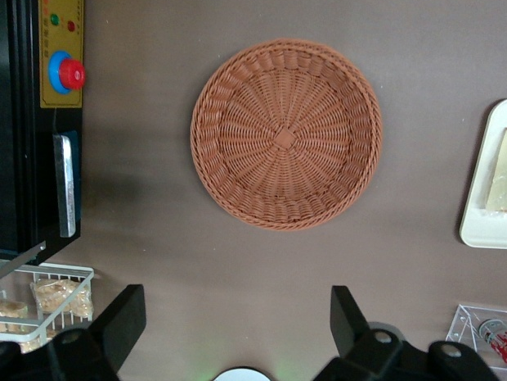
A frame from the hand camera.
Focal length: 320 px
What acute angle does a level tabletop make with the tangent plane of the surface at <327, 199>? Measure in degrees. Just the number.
59
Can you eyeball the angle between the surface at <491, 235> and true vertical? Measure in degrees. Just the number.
89
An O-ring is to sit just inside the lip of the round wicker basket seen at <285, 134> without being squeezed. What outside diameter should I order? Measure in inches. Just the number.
10.8
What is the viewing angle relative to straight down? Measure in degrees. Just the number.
17
